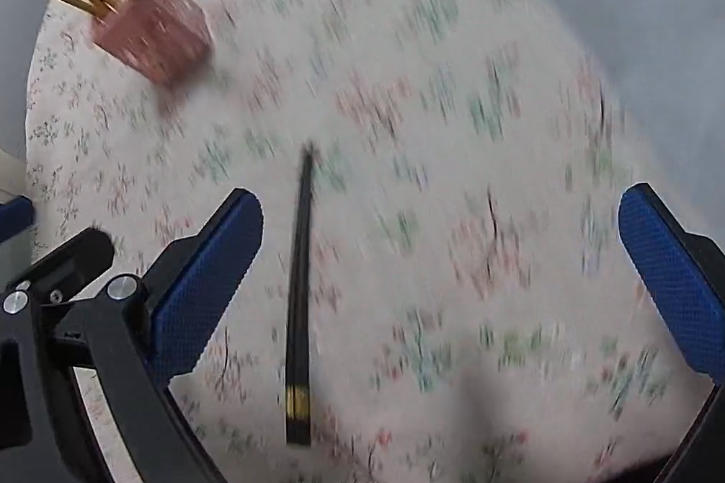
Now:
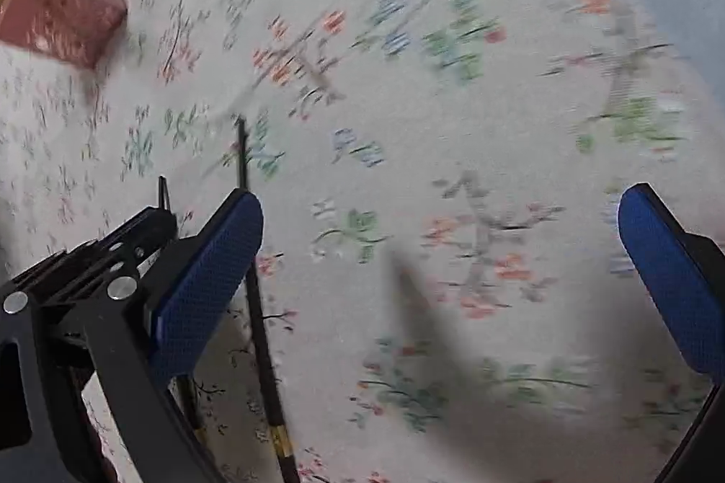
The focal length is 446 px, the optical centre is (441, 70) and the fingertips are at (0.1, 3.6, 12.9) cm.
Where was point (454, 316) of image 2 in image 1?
[467, 296]
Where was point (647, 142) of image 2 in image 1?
[613, 186]
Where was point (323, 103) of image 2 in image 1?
[385, 140]
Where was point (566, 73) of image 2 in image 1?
[563, 135]
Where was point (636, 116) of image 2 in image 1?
[607, 167]
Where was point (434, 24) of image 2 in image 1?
[475, 94]
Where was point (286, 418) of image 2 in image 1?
[311, 382]
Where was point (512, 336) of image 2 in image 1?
[507, 313]
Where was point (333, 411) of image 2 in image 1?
[355, 374]
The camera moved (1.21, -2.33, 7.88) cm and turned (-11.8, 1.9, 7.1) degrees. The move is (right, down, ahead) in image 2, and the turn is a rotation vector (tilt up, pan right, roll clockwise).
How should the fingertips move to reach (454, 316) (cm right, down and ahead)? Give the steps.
In image 1: (467, 296)
Lens distortion: large, but it has little effect on this depth
Without the rotation = (467, 296) rotated by (11.8, -1.9, -7.1) degrees = (471, 186)
Parallax in y = 186 − 316 = -130 px
Pixels from centre = 186 − 70 = 116 px
Depth = (focal length × move down − pixels from centre × move ahead) / parallax = (446 × (-2.33) − 116 × 7.88) / (-130) = (-1039.18 − 914.08) / (-130) = -1953.26 / (-130) = 15.0 cm
Right of the camera ≈ 0.5 cm
Down from the camera ≈ 9.3 cm
From the fingertips = (right, down, depth) − fingertips = (0.5, 9.3, 15.0) − (0.1, 3.6, 12.9) = (0.4, 5.7, 2.1) cm
Is that point where the fingertips would close? no
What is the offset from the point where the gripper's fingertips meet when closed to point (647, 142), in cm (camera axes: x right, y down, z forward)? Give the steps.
In image 1: (613, 186)
Lens distortion: large, but it has little effect on this depth
Without the rotation = (613, 186) rotated by (11.8, -1.9, -7.1) degrees = (599, 71)
Parallax in y = 71 − 142 = -71 px
Pixels from centre = 71 − 70 = 1 px
Depth = (focal length × move down − pixels from centre × move ahead) / parallax = (446 × (-2.33) − 1 × 7.88) / (-71) = (-1039.18 − 7.88) / (-71) = -1047.06 / (-71) = 14.7 cm
Right of the camera ≈ 7.4 cm
Down from the camera ≈ 2.6 cm
From the fingertips = (right, down, depth) − fingertips = (7.4, 2.6, 14.7) − (0.1, 3.6, 12.9) = (7.3, -1.0, 1.8) cm
Is that point where the fingertips would close? no
